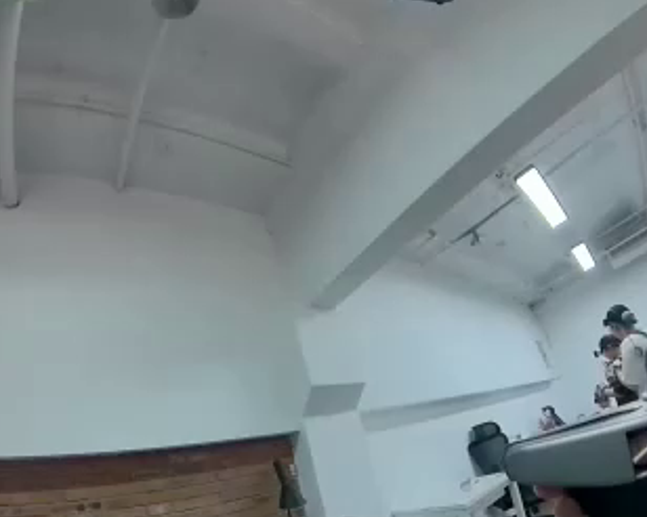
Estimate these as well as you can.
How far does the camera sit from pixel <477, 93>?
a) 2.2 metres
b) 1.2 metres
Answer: b
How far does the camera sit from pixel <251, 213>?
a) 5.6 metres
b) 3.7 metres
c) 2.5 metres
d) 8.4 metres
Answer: c
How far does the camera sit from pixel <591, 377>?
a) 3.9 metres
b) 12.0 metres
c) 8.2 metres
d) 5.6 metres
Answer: a
